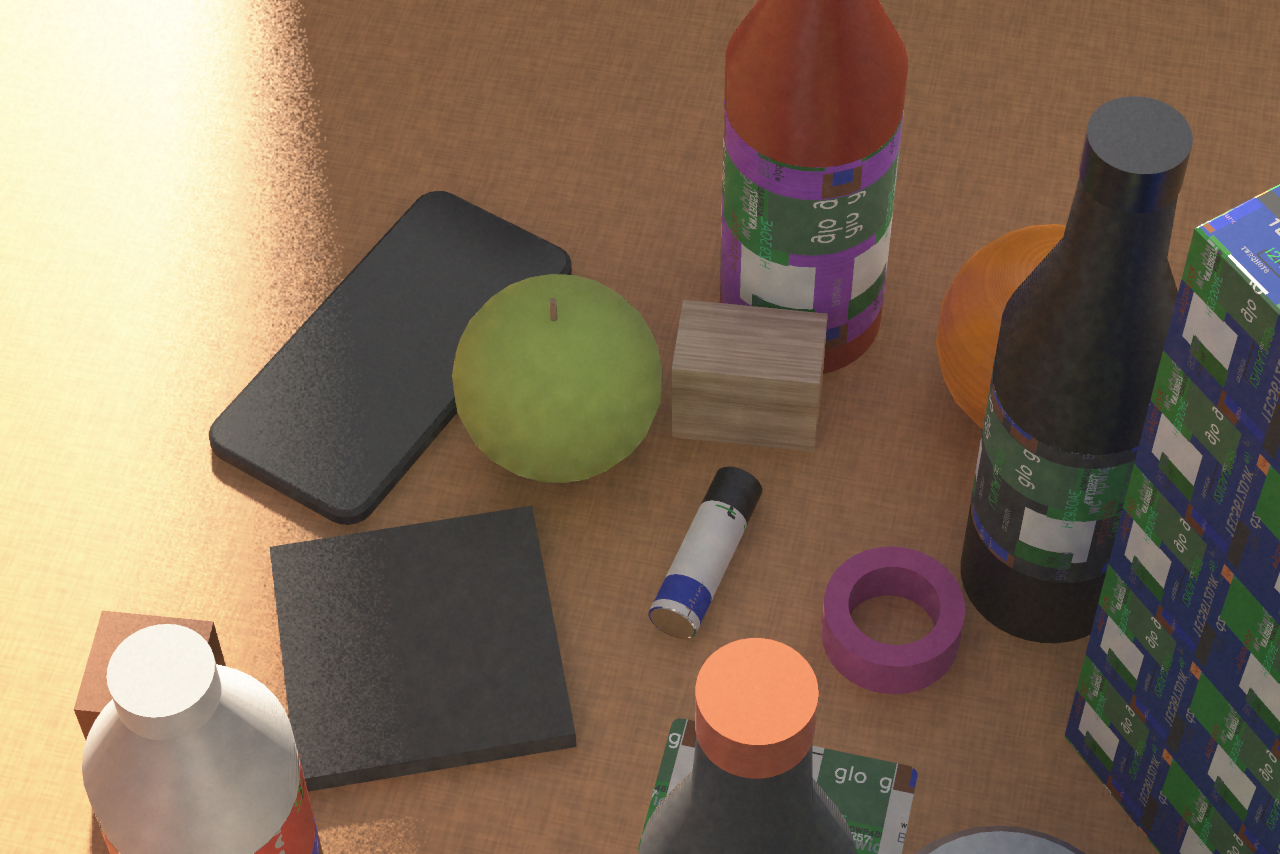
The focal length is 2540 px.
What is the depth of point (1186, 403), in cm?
69.6
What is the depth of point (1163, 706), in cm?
79.2
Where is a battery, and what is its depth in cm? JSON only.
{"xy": [705, 553], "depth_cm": 89.5}
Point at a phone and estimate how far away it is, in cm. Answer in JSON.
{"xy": [377, 360], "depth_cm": 96.0}
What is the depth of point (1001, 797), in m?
0.858
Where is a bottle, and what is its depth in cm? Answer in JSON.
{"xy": [193, 756], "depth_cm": 71.5}
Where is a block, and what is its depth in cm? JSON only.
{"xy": [748, 375], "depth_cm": 91.1}
